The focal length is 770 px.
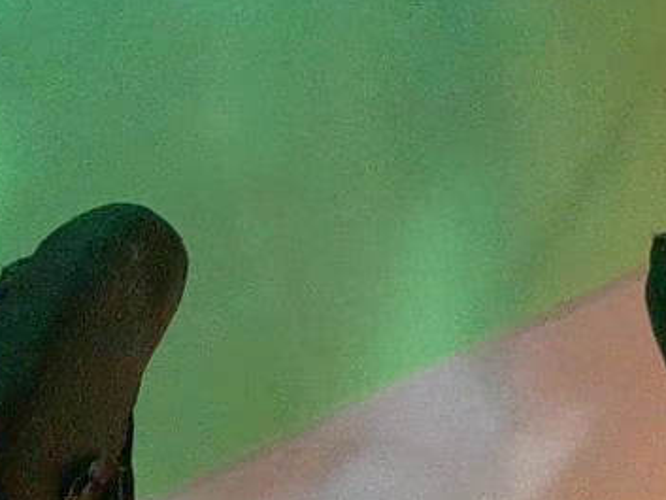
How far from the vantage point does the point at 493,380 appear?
36.2 centimetres

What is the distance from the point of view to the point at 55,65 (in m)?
0.19

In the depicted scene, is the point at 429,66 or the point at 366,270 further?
the point at 366,270

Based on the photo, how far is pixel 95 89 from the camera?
19.4 centimetres

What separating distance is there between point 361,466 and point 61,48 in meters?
0.25

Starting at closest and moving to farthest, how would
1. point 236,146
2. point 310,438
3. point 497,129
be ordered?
point 236,146
point 497,129
point 310,438

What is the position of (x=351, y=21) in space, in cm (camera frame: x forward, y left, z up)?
(21.0, -0.5, 6.4)

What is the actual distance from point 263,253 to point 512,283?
0.12 m

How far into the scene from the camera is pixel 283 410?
312mm

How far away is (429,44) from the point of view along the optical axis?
22.5 centimetres

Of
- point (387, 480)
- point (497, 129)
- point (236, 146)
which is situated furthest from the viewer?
point (387, 480)

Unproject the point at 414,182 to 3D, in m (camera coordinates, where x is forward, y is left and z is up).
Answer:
(0.258, -0.027, 0.023)

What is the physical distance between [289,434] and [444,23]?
183 mm

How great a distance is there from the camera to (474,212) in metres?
0.28

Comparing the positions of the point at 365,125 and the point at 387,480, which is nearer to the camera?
the point at 365,125

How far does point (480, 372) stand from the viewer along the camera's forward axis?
0.35 m

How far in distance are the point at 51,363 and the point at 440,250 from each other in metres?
0.23

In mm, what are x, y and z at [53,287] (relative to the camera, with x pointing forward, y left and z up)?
(76, 27, -4)

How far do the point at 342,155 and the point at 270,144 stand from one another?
2.5cm

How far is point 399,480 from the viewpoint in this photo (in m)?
0.39

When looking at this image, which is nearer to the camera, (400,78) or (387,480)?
(400,78)

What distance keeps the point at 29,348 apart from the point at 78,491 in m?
0.02

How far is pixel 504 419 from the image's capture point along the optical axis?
15.39 inches
